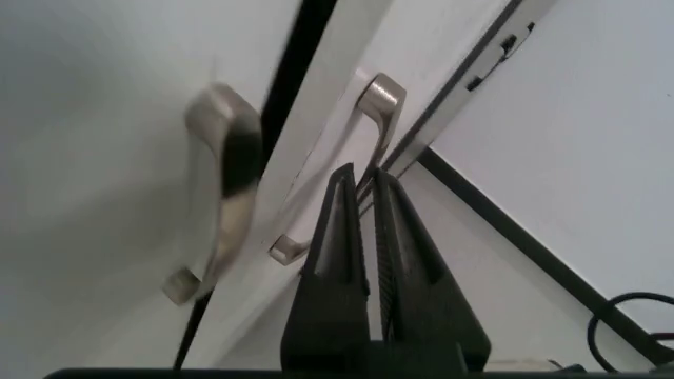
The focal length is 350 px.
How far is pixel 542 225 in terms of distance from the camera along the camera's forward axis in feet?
2.655

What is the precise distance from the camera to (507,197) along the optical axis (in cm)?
81.2
